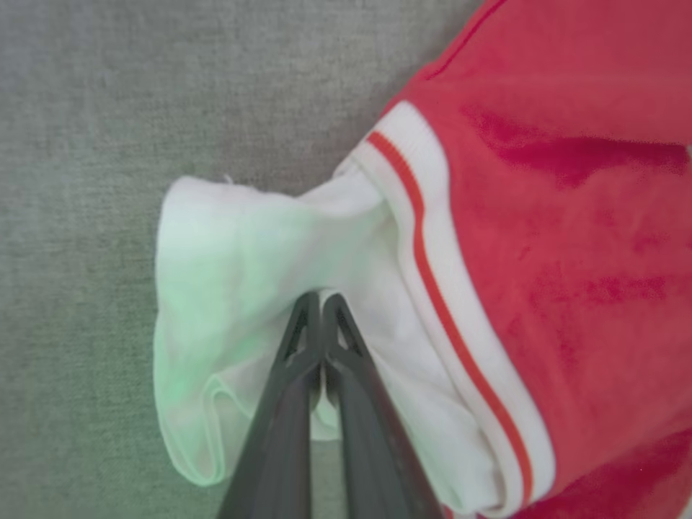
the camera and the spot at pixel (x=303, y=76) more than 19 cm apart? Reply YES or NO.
NO
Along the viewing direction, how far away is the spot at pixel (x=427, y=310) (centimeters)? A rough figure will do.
Estimated at 12 cm.
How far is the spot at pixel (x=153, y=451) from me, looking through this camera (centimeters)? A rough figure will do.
Close to 12 cm.
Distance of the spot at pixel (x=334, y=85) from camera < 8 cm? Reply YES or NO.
NO
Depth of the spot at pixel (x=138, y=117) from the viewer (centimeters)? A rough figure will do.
It's 10 cm away.
